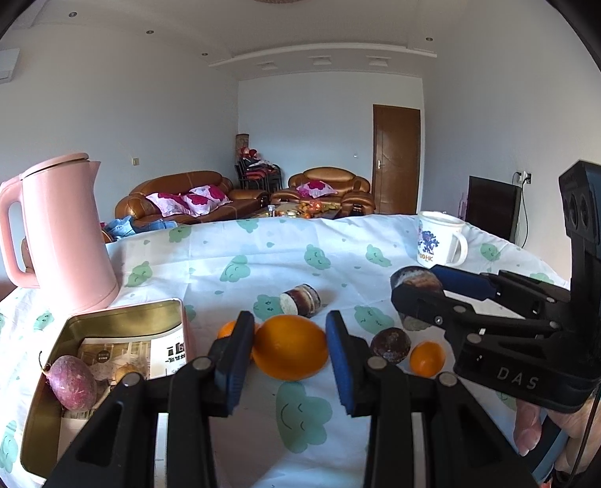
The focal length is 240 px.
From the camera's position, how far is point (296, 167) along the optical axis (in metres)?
4.36

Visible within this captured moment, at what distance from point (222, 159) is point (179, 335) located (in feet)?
14.10

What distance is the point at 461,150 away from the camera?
7.760 ft

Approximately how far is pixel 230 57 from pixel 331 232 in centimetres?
419.5

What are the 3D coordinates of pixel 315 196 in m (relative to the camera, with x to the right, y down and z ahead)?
(0.221, -0.680, 3.451)

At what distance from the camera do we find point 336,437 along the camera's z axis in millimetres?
132

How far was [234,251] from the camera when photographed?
416 mm

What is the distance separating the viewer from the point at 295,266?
40.7 centimetres

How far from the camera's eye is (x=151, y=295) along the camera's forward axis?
300 millimetres

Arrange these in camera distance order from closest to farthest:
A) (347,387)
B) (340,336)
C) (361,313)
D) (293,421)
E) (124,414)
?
1. (124,414)
2. (347,387)
3. (340,336)
4. (293,421)
5. (361,313)

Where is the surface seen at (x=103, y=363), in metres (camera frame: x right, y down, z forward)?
(-0.206, 0.123, 0.167)

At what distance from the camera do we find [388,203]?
420.6 cm

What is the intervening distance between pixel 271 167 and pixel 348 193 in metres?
1.45

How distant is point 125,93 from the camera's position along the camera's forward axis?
183.4cm

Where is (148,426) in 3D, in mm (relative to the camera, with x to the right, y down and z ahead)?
(-46, 56, 47)

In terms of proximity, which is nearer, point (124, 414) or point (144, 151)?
point (124, 414)

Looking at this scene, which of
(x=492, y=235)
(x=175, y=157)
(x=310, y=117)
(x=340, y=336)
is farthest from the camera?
(x=310, y=117)

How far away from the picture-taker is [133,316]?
8.19 inches

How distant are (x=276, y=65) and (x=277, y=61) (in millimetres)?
215

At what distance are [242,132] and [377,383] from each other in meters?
5.04

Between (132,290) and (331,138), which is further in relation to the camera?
(331,138)

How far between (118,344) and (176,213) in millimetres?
2225
